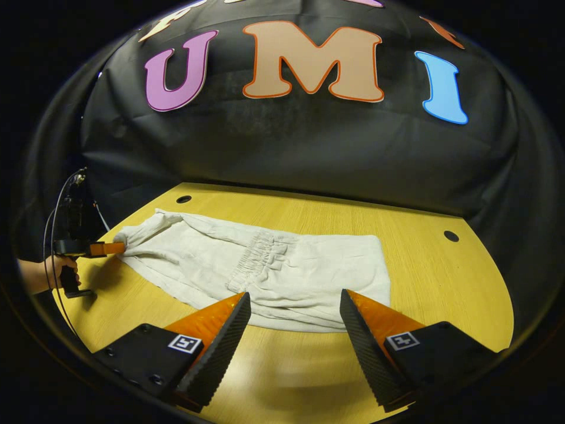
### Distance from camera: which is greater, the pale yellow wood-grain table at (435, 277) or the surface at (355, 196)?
It's the surface at (355, 196).

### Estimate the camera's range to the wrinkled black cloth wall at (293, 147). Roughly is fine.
The depth is 494 millimeters.

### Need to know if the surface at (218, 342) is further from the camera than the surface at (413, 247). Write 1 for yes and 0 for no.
0

